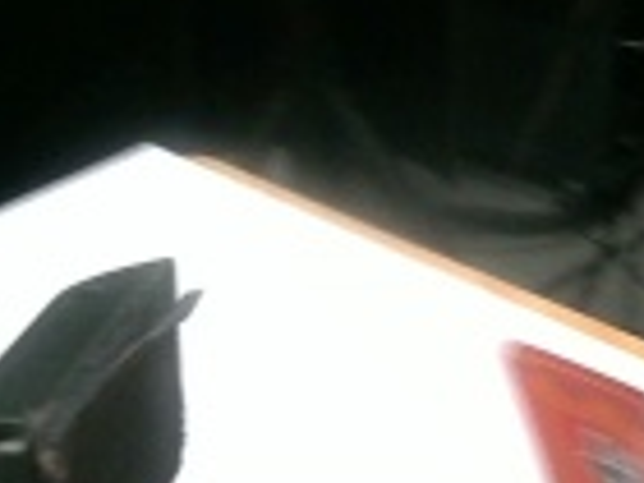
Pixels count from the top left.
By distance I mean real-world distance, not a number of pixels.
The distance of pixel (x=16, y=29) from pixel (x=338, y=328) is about 96cm.
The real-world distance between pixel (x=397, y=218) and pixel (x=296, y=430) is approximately 136cm.
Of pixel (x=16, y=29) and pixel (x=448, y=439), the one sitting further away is pixel (x=16, y=29).
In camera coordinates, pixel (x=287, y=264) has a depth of 67cm.
